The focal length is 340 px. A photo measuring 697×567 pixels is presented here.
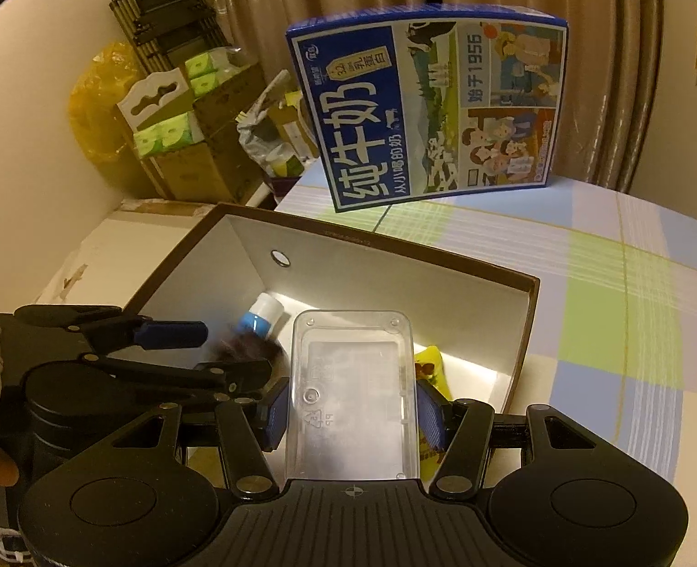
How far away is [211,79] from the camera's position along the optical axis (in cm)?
99.3

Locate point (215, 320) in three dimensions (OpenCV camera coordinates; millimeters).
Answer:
(-120, 32, 289)

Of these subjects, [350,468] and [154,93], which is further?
[154,93]

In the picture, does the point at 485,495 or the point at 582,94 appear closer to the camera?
the point at 485,495

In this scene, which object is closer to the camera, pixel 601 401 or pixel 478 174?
pixel 601 401

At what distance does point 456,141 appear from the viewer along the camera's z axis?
33.1 cm

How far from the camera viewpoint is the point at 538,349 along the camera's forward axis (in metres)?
0.25

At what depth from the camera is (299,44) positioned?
24.6 centimetres

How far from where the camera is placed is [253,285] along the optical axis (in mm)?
326

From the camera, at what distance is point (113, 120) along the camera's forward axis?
0.92m

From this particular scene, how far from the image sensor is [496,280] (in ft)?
0.58

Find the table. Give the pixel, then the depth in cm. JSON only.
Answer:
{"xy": [582, 280], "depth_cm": 28.3}

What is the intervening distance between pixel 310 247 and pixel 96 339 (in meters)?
0.16

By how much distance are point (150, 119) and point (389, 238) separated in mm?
1108

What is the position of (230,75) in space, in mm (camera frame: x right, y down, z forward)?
(-414, -737, 986)

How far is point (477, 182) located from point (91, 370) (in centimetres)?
40.3

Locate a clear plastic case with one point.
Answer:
(351, 390)

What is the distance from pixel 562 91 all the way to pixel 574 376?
293mm

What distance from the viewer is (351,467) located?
10.5 centimetres
